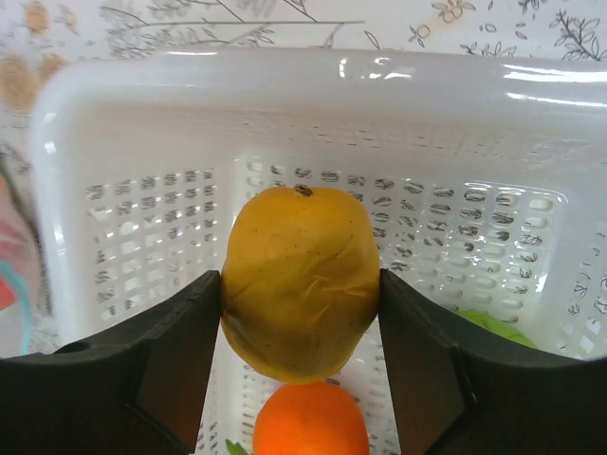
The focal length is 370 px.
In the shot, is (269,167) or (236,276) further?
(269,167)

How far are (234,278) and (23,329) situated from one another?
358 mm

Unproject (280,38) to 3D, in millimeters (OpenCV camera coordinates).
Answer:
(-13, -108, 206)

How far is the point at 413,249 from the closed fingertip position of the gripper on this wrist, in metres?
0.092

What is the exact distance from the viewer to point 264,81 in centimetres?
11.0

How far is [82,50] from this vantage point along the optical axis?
0.248 m

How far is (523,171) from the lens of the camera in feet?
0.608

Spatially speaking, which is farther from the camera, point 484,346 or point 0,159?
point 0,159

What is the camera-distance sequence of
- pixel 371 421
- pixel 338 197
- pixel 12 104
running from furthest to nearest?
pixel 12 104 → pixel 371 421 → pixel 338 197

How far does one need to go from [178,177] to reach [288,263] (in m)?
0.113

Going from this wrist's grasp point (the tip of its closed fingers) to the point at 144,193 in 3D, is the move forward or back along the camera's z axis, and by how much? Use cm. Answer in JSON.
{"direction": "forward", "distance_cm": 3.7}

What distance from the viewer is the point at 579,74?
3.46 inches

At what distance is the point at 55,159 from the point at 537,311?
24.3 centimetres

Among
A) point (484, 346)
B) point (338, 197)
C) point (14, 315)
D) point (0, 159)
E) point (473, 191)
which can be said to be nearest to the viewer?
point (484, 346)

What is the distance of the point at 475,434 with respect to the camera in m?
0.067

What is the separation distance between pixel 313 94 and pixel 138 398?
0.088m

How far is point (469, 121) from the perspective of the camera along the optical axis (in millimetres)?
100

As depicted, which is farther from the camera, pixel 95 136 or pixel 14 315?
pixel 14 315

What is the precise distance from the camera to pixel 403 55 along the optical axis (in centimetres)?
9.7

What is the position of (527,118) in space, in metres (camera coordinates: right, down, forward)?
(0.057, -0.029, 0.094)

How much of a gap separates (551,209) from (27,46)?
352 millimetres

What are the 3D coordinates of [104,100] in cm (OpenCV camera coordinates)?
(-7.2, -4.8, 13.4)

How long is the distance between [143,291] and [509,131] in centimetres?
18.4

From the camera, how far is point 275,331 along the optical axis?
121 mm

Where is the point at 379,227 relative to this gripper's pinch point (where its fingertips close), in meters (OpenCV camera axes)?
(0.046, -0.021, 0.068)

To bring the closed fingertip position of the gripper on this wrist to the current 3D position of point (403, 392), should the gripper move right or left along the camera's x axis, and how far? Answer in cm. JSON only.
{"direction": "right", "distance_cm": 3.1}

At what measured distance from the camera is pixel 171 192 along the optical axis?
7.89 inches
